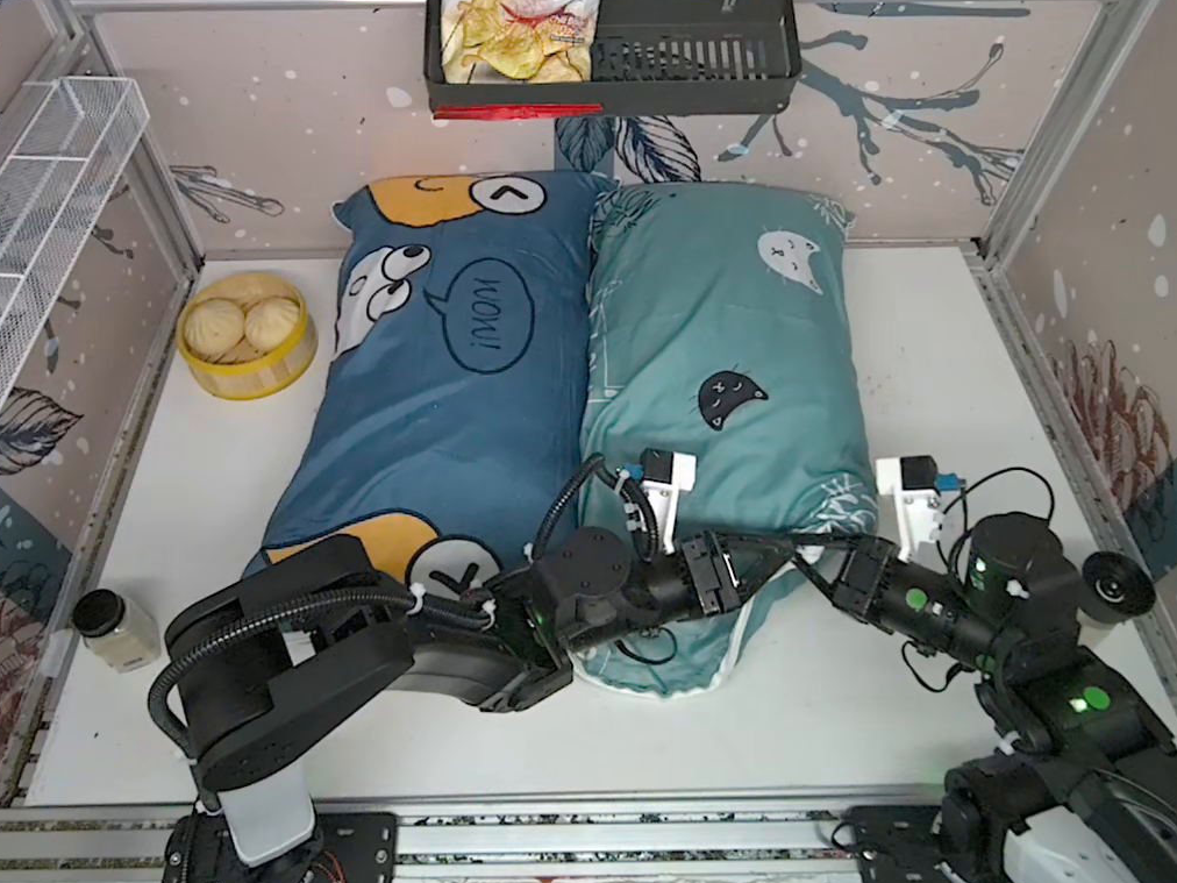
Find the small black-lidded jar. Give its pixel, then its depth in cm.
(101, 610), 79.8 cm
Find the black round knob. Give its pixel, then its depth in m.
(1111, 586), 0.789 m
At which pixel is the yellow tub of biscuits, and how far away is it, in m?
(243, 336), 1.086 m
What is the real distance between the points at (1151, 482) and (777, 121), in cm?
61.4
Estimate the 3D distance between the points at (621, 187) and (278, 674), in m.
0.850
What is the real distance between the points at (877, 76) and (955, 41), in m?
0.095
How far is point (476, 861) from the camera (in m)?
0.756
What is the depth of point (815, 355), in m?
0.918
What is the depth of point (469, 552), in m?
0.837
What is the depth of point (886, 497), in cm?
71.2
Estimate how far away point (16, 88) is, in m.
0.898
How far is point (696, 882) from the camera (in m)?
0.735
